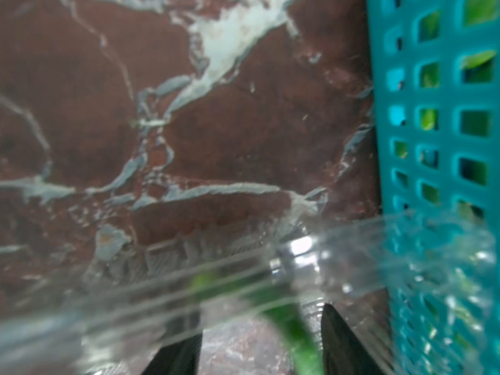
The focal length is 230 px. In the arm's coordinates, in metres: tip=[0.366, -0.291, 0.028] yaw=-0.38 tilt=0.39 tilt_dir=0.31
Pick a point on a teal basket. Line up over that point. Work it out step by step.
Teal basket: at (485, 47)
Where the gripper would land: (257, 306)
Error right in the image ~ 0.042 m
Error up in the image ~ 0.087 m
Image right, in the arm's axes = (cos(yaw), sin(yaw)) = (cos(-0.38), sin(-0.38)) = (0.929, -0.371)
Image up, in the arm's axes = (-sin(yaw), cos(yaw)) = (0.371, 0.929)
Move = error right * image right + error up * image up = 0.042 * (0.929, -0.371) + 0.087 * (0.371, 0.929) = (0.071, 0.065) m
New position = tip + move = (0.366, -0.291) + (0.071, 0.065) = (0.437, -0.226) m
Distance to move = sqrt(0.071**2 + 0.065**2) = 0.096 m
Lined up before the move (within 0.02 m)? 0.096 >= 0.02, so no
